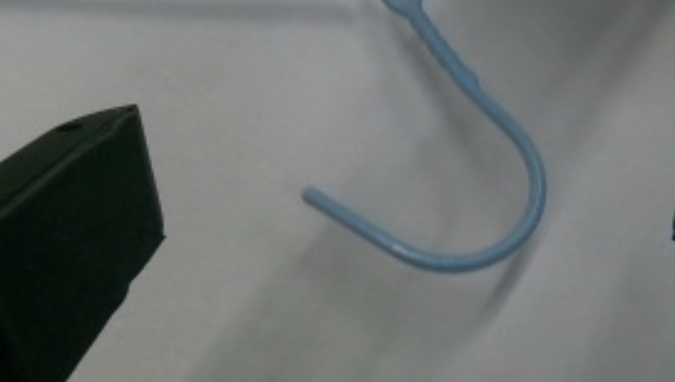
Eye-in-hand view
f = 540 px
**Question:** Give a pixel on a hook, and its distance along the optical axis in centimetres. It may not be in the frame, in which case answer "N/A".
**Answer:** <534, 204>, 15 centimetres

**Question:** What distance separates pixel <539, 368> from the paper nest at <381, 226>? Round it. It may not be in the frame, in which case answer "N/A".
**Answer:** N/A

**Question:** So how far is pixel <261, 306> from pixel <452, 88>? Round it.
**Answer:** 9 centimetres

